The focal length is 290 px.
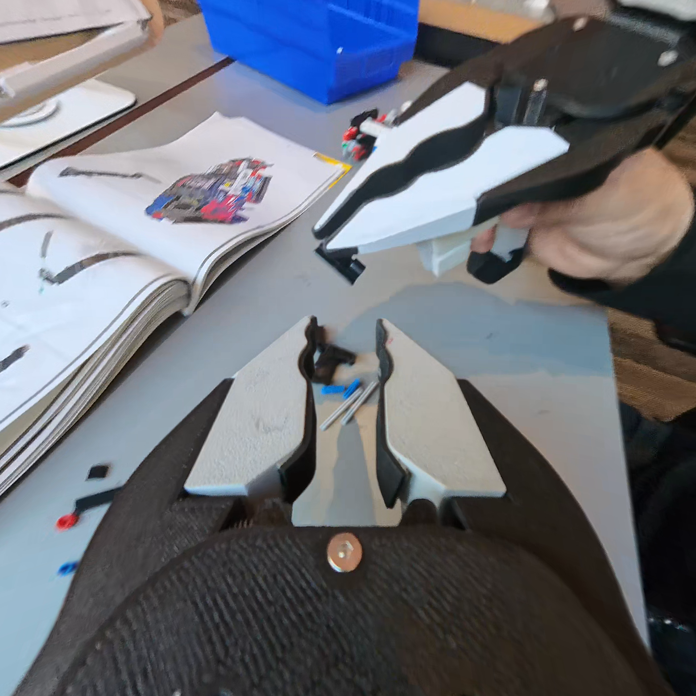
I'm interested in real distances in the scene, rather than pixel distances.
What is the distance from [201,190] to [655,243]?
14.13 inches

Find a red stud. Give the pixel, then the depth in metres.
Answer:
(67, 521), 0.159 metres

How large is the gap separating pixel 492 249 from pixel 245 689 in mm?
230

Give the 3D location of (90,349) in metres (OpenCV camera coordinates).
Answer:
(-0.155, 0.001, 0.176)

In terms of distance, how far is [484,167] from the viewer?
118 millimetres

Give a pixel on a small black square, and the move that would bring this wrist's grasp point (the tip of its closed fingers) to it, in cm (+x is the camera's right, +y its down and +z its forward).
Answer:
[98, 471], offset (-14.7, 8.8, 2.0)

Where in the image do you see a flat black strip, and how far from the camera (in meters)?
(94, 499), 0.165 meters

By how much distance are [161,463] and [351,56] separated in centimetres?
53.9

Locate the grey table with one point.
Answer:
[489, 339]

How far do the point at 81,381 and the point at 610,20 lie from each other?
32.6 centimetres

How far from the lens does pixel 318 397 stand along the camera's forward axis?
0.211 meters

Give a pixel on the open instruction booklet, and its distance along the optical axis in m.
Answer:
(113, 233), 0.238 m

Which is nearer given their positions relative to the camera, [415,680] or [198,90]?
[415,680]

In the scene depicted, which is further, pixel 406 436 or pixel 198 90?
pixel 198 90

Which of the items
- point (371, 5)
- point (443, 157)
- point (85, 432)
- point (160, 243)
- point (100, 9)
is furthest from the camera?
point (371, 5)

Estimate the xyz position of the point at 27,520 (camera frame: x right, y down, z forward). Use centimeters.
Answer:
(-17.6, 9.4, 16.0)

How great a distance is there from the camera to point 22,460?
16.4 centimetres

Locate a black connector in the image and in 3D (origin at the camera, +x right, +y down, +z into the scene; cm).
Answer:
[331,359], at (-1.3, 0.9, 22.2)

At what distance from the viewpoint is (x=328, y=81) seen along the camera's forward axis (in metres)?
0.404

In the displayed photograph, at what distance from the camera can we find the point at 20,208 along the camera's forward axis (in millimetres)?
208

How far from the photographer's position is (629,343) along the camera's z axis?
1.158m

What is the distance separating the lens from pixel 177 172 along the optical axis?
0.306 m

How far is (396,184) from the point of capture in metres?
0.140
